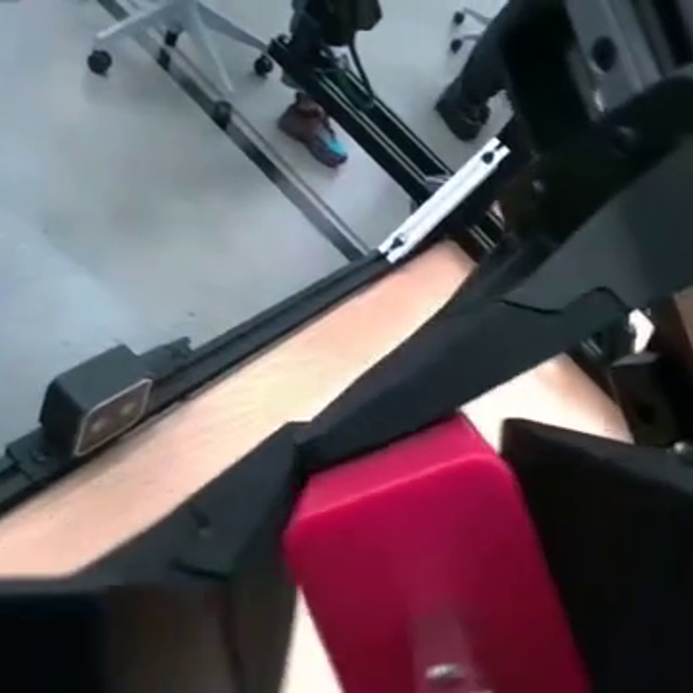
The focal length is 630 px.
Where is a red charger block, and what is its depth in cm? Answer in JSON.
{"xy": [416, 561], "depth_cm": 8.0}
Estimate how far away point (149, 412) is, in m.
0.372
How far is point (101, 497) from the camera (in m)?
0.334
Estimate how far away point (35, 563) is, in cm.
30.1
